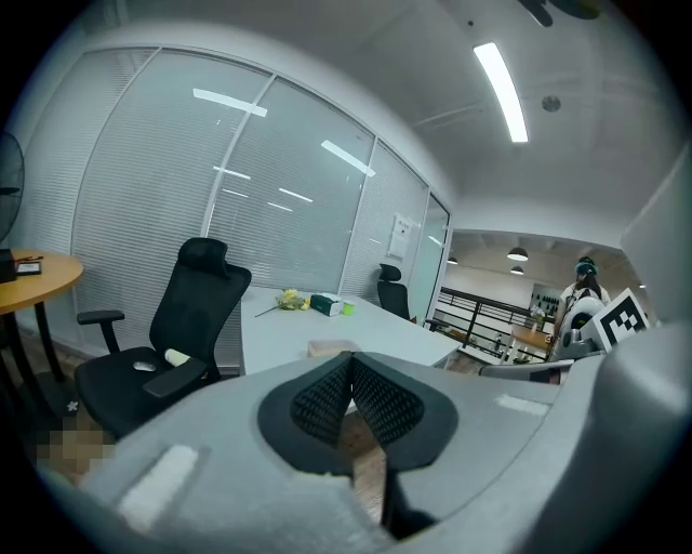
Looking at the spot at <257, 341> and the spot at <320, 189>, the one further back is the spot at <320, 189>.
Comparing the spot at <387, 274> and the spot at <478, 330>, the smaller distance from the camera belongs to the spot at <387, 274>.
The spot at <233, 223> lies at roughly 3 feet from the camera.
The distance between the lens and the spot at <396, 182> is 5 feet.
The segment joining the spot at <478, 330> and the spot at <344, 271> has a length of 10 feet.
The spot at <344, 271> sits 5 feet from the camera.
